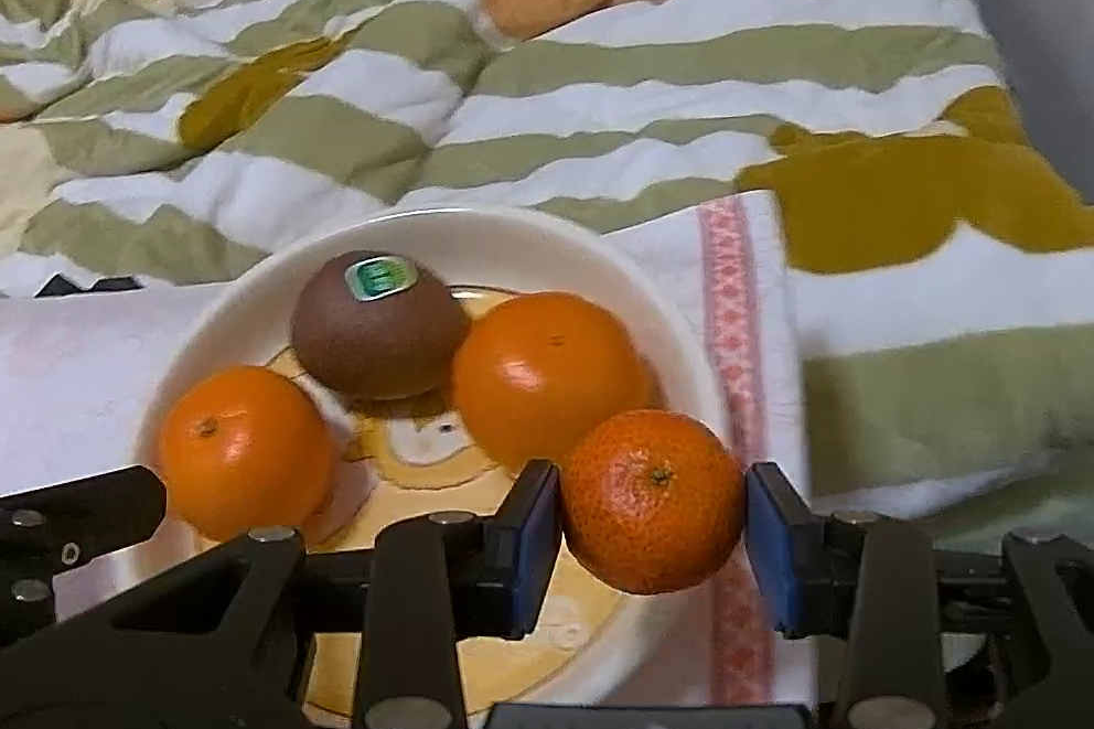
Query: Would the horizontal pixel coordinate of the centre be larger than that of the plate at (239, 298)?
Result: Yes
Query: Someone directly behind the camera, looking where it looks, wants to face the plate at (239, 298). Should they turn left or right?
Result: Left
